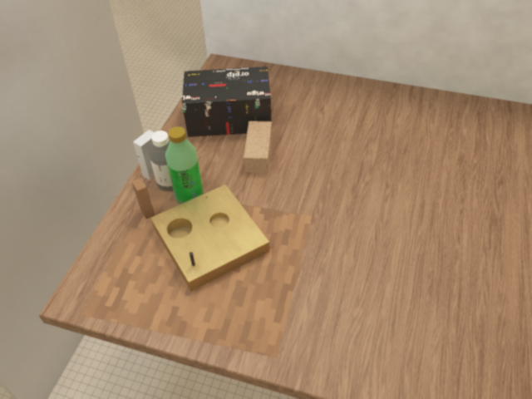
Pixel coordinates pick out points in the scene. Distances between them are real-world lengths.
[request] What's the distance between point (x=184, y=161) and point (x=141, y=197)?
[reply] 11 centimeters
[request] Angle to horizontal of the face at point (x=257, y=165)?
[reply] 90 degrees
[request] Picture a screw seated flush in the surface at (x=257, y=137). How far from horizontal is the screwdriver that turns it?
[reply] 90 degrees
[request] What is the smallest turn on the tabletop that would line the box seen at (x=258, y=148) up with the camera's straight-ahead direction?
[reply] 6 degrees
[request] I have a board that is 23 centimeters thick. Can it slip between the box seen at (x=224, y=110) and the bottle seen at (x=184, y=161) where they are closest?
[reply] No
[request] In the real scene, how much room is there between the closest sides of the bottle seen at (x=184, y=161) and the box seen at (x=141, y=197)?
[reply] 5 centimeters
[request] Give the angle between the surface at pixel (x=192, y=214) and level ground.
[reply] 0 degrees
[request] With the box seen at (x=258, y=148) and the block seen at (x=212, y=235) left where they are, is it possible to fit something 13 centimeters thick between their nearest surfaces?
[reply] No
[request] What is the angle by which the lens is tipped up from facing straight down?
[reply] 41 degrees
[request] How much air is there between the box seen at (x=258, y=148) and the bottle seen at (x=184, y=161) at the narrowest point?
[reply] 10 centimeters
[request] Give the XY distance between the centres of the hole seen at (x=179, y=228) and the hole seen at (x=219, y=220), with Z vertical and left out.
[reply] 7 centimeters
